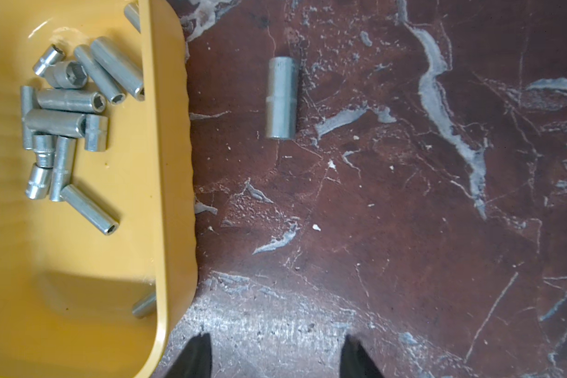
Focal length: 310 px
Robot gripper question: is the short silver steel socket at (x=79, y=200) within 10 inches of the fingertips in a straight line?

yes

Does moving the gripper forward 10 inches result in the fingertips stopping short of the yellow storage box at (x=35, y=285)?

no

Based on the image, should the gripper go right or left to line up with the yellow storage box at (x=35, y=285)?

left

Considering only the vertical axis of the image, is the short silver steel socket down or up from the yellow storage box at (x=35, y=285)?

up

